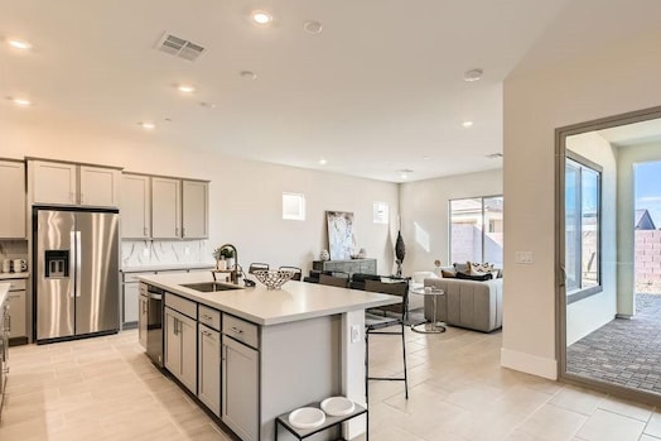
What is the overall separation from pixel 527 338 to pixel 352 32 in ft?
10.5

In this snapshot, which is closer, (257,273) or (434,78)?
(257,273)

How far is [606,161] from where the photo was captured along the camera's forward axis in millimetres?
3531

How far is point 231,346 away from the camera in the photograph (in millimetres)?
2360

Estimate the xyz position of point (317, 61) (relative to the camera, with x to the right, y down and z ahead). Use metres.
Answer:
(-0.12, -1.43, 3.46)

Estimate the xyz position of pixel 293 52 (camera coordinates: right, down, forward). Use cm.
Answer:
(-32, -144, 330)

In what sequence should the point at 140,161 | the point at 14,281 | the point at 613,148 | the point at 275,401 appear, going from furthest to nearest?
1. the point at 140,161
2. the point at 14,281
3. the point at 613,148
4. the point at 275,401

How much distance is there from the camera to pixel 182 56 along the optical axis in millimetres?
3365

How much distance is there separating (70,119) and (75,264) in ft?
6.28

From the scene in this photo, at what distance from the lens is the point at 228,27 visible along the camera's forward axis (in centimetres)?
293

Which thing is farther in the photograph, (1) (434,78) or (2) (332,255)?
(2) (332,255)

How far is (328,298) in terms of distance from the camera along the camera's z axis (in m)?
2.65

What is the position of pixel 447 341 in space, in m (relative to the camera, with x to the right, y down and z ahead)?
(1.48, 1.54, 4.67)

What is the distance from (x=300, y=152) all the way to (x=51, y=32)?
4.21m

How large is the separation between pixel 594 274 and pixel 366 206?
6237 mm

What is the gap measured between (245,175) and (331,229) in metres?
2.40

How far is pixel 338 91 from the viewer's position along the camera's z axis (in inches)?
164

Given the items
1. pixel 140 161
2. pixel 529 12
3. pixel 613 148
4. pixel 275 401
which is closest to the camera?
pixel 275 401

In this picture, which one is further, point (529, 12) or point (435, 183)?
point (435, 183)

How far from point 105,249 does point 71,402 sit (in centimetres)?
259

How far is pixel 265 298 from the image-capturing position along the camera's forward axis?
2681mm

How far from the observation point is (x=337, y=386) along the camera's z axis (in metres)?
2.41

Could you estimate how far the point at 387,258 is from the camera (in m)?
10.2
